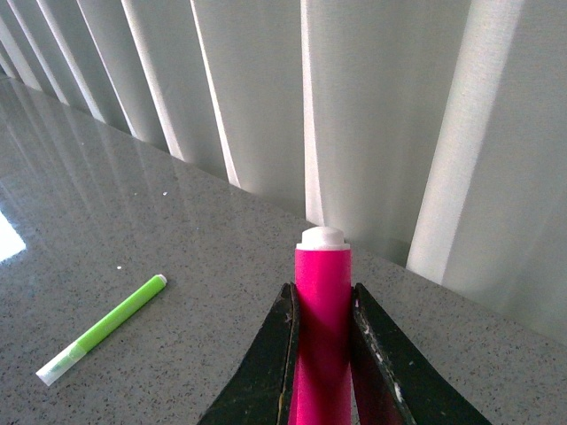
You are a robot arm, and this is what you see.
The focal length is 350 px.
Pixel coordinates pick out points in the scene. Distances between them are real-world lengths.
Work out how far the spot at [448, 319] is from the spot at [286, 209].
The distance is about 24.7 centimeters.
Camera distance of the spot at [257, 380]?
6.4 centimeters.
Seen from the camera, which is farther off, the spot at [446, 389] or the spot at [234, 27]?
The spot at [234, 27] lies farther out.
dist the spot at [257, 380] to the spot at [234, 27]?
approx 37.5 centimeters
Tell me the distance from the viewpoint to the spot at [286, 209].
It's about 49.0 centimeters away.
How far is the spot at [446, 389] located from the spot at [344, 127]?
Roughly 29.7 centimeters.
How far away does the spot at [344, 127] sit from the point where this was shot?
Estimated at 33.4 centimeters.
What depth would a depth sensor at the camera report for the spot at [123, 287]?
About 37.7 centimeters from the camera.
